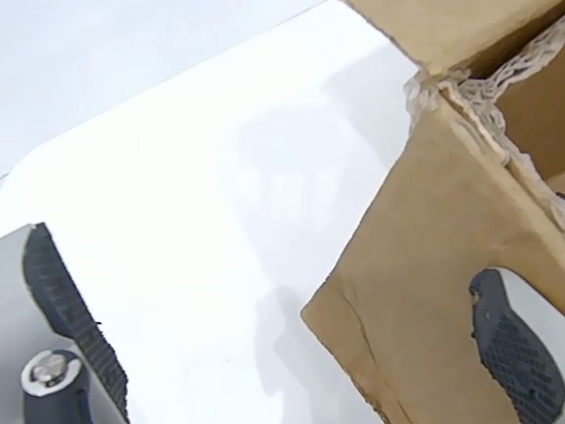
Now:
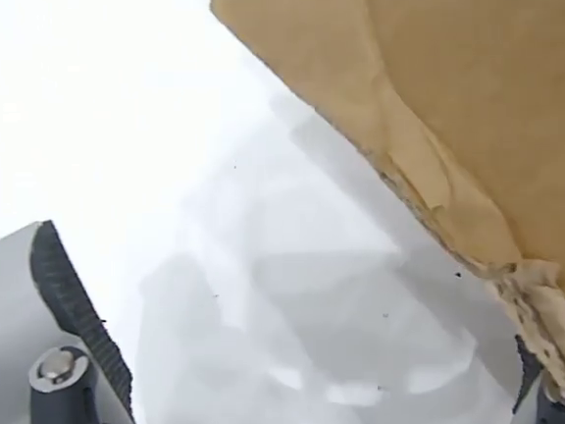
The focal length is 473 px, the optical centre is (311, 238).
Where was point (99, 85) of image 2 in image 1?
[142, 284]
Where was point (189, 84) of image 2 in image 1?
[203, 291]
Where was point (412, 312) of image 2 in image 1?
out of view
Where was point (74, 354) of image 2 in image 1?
on the gripper
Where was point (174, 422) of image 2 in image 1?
out of view
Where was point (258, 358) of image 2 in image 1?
out of view
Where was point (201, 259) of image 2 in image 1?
out of view
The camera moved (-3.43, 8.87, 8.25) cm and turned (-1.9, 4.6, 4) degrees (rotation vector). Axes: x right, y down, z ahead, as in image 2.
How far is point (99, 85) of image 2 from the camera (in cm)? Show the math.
In image 1: (142, 284)
Lens distortion: small
With the camera's turn undone = (142, 284) rotated by (1.9, -4.6, -4) degrees = (102, 283)
Disparity in y = 283 - 85 = 198 px
Pixels from centre = 283 - 238 = 45 px
Depth = (focal length · move down - pixels from centre · move ahead) / disparity = (473 · 8.87 - 45 · 8.25) / 198 = (4195.51 - 371.25) / 198 = 3824.26 / 198 = 19.3 cm
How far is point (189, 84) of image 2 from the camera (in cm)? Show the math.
In image 1: (203, 291)
Lens distortion: small
With the camera's turn undone = (203, 291) rotated by (1.9, -4.6, -4) degrees = (166, 285)
Disparity in y = 285 - 84 = 201 px
Pixels from centre = 285 - 238 = 47 px
Depth = (focal length · move down - pixels from centre · move ahead) / disparity = (473 · 8.87 - 47 · 8.25) / 201 = (4195.51 - 387.75) / 201 = 3807.76 / 201 = 18.9 cm
